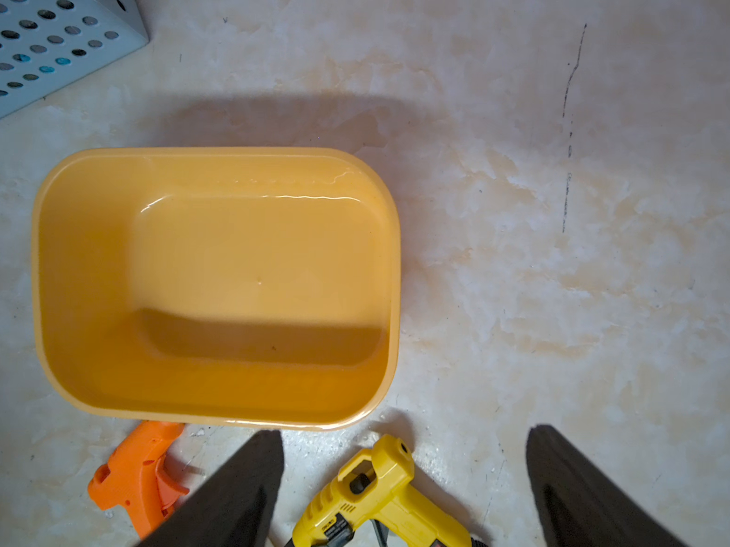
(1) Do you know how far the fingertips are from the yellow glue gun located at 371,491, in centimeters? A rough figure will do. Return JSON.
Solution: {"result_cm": 18}
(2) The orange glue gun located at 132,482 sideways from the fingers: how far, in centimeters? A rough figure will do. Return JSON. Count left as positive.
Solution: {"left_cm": 22}
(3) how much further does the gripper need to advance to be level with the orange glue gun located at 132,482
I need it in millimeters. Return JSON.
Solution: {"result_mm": 97}
